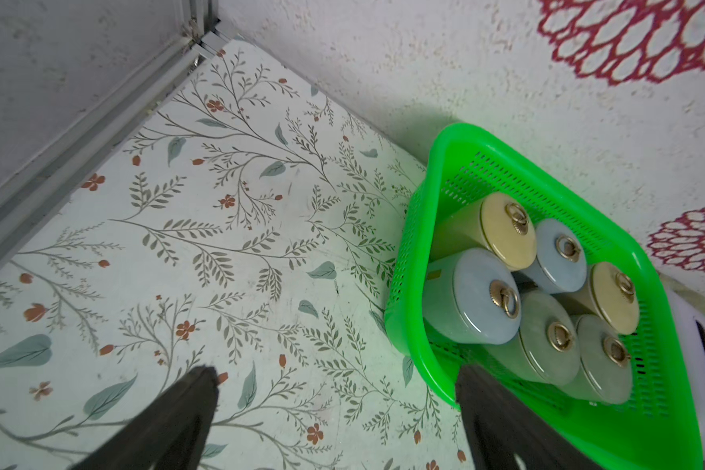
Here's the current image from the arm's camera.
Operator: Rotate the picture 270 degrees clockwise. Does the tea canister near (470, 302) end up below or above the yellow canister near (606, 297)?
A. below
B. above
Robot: A
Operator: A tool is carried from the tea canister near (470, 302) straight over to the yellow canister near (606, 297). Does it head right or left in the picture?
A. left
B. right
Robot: B
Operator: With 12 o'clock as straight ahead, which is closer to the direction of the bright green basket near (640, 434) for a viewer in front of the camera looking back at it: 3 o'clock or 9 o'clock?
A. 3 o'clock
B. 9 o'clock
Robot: B
